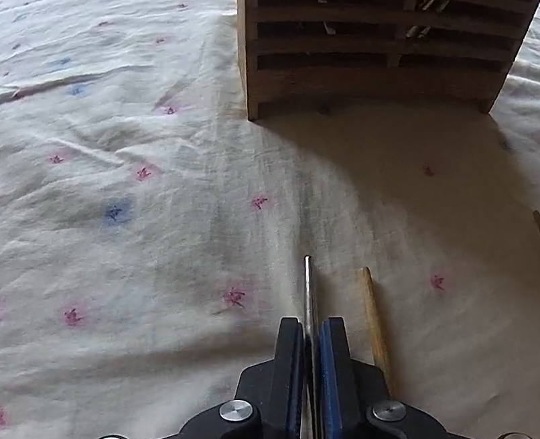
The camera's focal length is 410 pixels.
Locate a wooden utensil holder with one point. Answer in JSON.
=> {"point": [387, 9]}
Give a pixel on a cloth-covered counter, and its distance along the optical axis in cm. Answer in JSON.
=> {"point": [39, 170], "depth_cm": 18.3}
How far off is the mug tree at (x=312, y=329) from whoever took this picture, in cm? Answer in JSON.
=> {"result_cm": null}
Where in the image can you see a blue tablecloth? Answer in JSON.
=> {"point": null}
